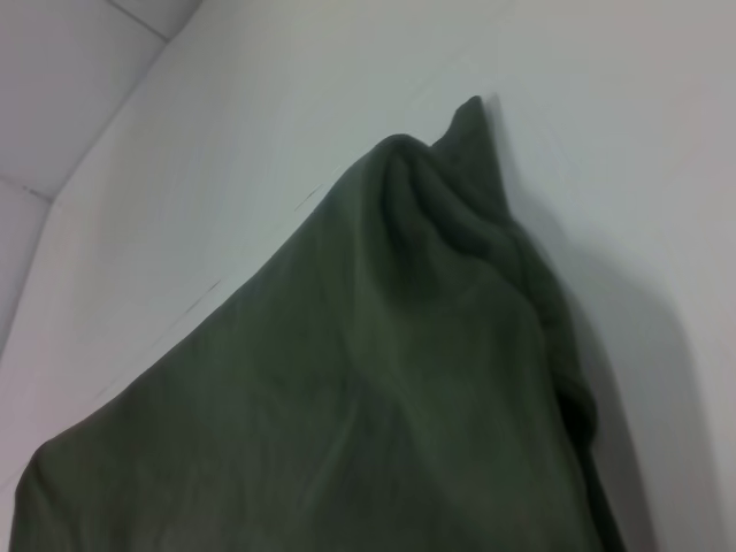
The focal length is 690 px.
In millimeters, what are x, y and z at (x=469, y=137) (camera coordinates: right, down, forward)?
(46, -69, 338)

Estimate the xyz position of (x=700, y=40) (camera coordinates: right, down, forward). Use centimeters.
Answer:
(12.2, -8.9, 26.3)

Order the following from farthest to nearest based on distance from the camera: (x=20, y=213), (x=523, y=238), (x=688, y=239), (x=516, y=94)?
(x=20, y=213) > (x=516, y=94) > (x=523, y=238) > (x=688, y=239)

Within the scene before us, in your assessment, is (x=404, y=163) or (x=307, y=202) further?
(x=307, y=202)

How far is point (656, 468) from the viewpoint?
0.208 m

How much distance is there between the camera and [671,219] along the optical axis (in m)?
0.240

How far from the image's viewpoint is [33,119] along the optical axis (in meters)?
1.081

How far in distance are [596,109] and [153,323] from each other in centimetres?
42.0

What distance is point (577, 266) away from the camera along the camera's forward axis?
0.859ft

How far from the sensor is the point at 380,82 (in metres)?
0.452

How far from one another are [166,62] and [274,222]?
0.599 m

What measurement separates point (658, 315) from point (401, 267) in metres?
0.101

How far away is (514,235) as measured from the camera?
0.928ft

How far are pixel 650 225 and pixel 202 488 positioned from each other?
26.9 centimetres

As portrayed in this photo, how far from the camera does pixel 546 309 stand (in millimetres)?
255

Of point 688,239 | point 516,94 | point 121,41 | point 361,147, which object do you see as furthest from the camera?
point 121,41

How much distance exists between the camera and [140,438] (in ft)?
1.584

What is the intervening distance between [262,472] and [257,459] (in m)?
0.012

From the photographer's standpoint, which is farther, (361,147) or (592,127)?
(361,147)

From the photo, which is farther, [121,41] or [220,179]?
[121,41]

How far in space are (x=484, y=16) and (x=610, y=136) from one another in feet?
0.471

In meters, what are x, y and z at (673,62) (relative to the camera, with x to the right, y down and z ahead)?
(0.114, -0.083, 0.269)

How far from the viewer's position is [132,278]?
27.02 inches
